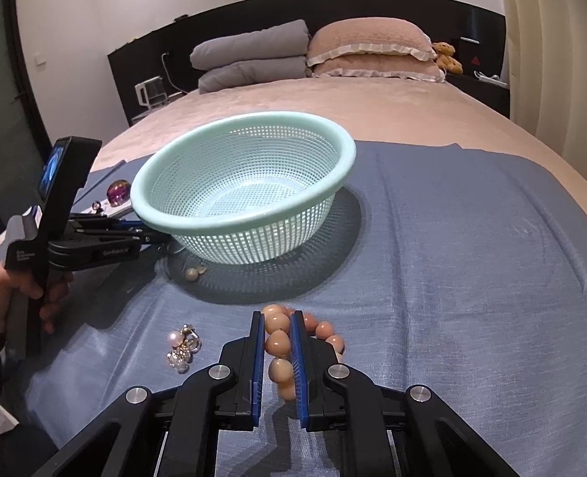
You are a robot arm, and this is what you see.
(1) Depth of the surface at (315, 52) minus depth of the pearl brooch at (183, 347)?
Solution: The surface at (315, 52) is farther by 979 mm.
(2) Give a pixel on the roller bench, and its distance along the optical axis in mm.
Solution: I can't find the roller bench in this picture.
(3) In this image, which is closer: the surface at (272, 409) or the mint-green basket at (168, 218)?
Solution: Going with the surface at (272, 409).
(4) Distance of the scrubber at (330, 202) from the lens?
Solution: No scrubber in view, so I can't say.
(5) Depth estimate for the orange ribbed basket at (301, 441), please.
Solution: I don't see any orange ribbed basket in this image.
